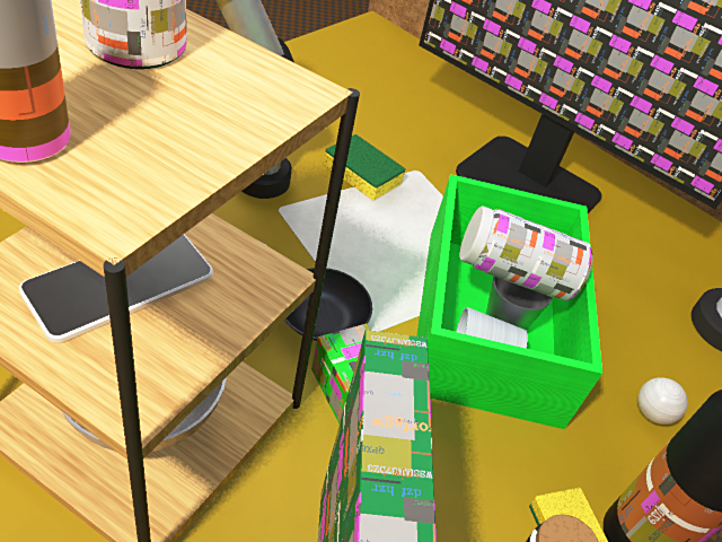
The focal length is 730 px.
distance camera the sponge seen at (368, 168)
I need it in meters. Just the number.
1.155
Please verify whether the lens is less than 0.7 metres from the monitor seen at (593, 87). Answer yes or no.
no
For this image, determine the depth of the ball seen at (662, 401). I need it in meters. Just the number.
0.904
